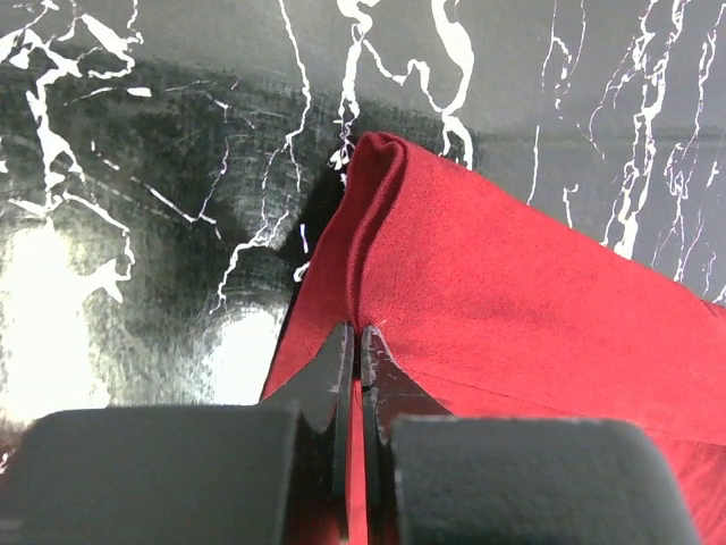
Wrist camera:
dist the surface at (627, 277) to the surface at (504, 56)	0.14m
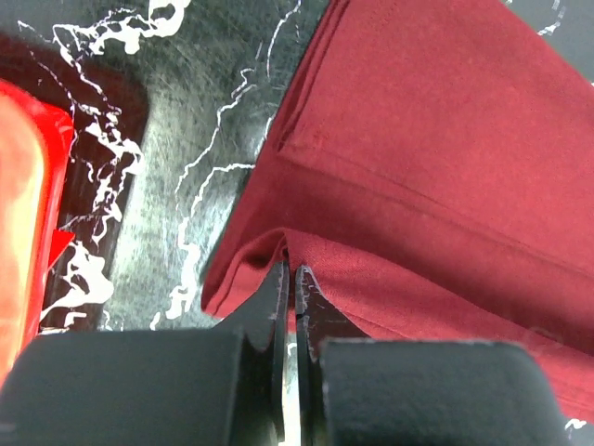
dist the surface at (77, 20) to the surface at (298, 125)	0.11m
